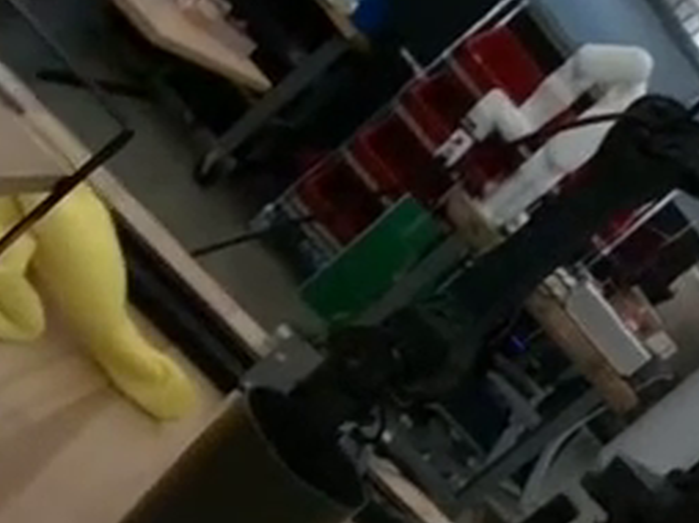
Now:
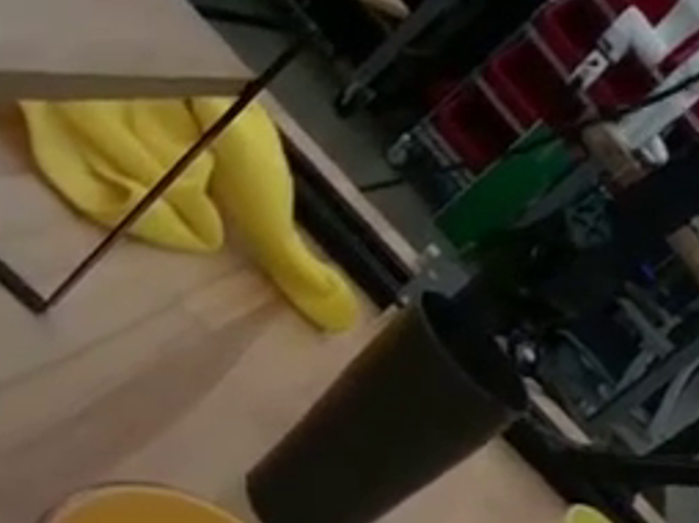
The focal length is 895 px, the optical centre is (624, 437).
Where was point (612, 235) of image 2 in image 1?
[464, 317]
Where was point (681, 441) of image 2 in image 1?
[537, 521]
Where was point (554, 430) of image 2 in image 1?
[409, 514]
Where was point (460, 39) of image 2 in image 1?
[325, 112]
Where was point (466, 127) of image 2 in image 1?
[332, 199]
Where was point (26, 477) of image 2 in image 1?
out of view
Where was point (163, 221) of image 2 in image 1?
out of view
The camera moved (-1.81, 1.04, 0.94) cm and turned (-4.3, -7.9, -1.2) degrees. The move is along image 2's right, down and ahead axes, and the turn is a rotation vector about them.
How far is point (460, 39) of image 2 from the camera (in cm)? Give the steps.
Same point in image 1: (325, 112)
Lens distortion: small
Without the rotation = (325, 112) rotated by (4.3, 7.9, 1.2) degrees = (458, 42)
Disparity in y = 42 − 39 = 3 px, too small to triangulate
Estimated depth ≈ 347.6 cm
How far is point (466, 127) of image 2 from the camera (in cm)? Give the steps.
Same point in image 1: (332, 199)
Lens distortion: small
Without the rotation = (332, 199) rotated by (4.3, 7.9, 1.2) degrees = (464, 130)
Disparity in y = 130 − 127 = 3 px, too small to triangulate
Estimated depth ≈ 357.1 cm
